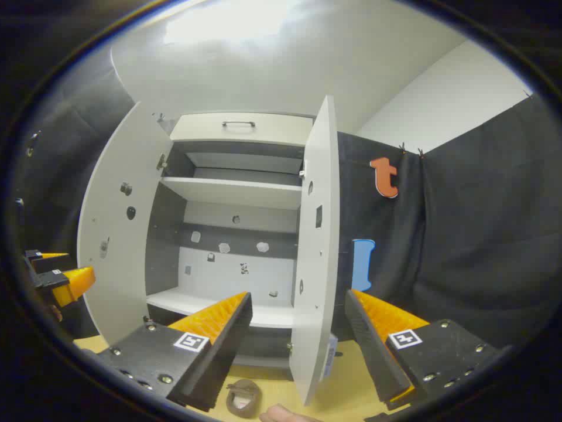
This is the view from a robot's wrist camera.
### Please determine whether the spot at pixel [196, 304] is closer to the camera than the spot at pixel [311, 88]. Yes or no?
Yes

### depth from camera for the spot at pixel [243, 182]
55.7 cm

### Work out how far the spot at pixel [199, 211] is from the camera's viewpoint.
76.8 cm

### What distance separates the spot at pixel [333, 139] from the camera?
29.4 cm

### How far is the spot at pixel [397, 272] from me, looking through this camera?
80.3 cm

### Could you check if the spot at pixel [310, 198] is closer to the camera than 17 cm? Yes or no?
No

